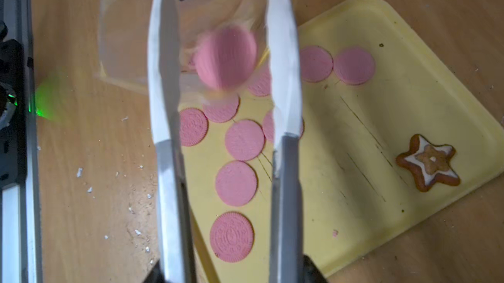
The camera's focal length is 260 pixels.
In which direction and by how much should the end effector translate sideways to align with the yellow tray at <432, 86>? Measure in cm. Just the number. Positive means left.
-21.4

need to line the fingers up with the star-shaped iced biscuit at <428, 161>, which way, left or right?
right

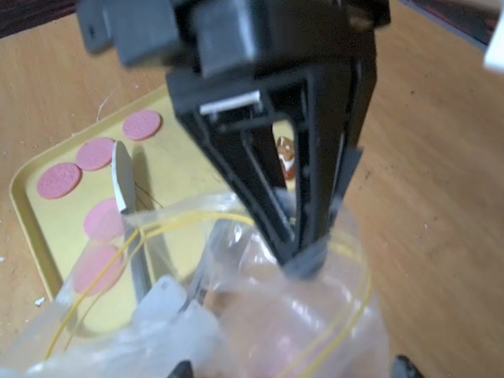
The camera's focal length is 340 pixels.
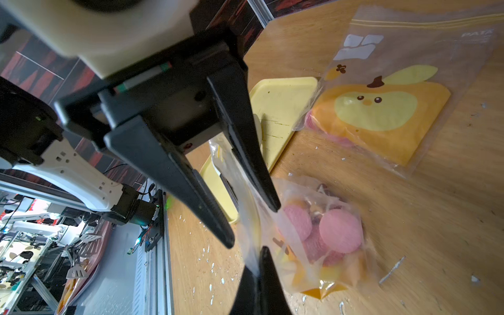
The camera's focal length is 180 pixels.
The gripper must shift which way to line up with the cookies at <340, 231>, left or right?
right

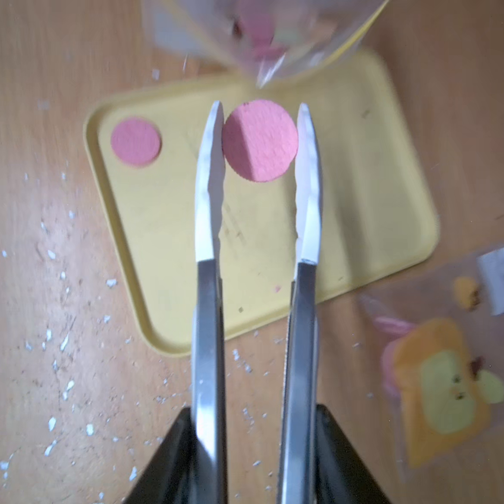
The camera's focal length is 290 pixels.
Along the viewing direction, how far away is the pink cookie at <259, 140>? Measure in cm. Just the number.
12.7

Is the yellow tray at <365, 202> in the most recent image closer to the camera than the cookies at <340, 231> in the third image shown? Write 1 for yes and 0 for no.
0

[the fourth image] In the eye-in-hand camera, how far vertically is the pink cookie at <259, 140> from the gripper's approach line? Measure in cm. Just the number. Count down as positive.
-7.3

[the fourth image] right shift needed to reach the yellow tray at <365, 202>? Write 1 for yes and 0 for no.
1

